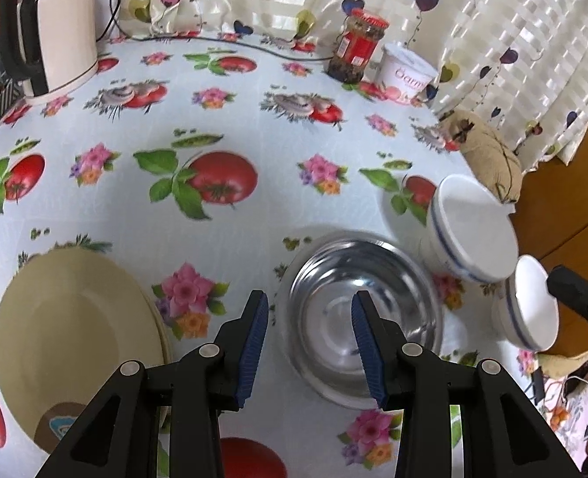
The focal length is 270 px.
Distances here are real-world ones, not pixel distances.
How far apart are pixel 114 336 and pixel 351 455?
18.5 cm

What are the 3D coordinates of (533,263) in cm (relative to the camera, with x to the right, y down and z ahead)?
(28.0, 3.2, 22.5)

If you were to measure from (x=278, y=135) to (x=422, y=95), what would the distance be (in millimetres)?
434

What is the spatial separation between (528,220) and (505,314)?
86.5 cm

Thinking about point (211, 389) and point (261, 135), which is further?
point (261, 135)

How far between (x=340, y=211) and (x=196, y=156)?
0.502ft

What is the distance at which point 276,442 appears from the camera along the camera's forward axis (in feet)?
0.492

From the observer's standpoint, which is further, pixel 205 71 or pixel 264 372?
pixel 205 71

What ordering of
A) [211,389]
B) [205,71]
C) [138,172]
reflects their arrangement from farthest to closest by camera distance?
[205,71]
[138,172]
[211,389]

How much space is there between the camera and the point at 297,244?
9.08 inches

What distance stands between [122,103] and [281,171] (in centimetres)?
23.2

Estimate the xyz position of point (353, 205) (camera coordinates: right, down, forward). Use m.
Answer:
(0.060, -0.034, 0.269)

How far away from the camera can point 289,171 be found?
27.0cm

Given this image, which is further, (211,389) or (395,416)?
(395,416)

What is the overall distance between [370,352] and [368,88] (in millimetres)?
482

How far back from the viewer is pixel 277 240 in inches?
8.97

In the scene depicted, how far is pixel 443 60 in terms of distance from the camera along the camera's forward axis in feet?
1.332

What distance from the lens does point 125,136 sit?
9.47 inches

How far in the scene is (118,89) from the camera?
27.6 cm

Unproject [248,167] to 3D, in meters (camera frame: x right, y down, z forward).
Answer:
(-0.045, -0.071, 0.260)

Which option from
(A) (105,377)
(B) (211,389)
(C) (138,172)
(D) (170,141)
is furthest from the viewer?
(D) (170,141)

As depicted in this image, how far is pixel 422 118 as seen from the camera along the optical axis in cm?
42.9

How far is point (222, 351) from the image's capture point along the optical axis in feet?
0.260
